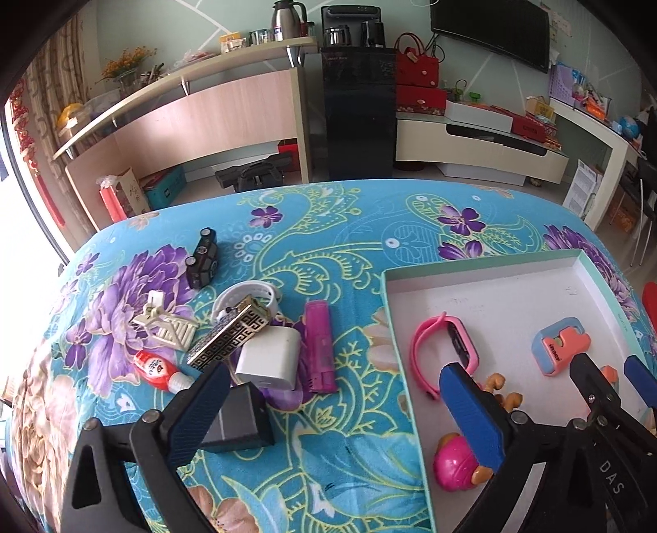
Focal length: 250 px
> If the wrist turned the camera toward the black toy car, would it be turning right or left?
left
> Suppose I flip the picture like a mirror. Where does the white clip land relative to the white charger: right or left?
right
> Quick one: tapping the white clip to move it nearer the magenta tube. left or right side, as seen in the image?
left
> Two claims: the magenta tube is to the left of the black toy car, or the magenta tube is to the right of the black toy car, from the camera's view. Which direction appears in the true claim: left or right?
right
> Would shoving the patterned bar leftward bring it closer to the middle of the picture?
no
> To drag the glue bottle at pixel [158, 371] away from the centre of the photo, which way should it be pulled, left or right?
left
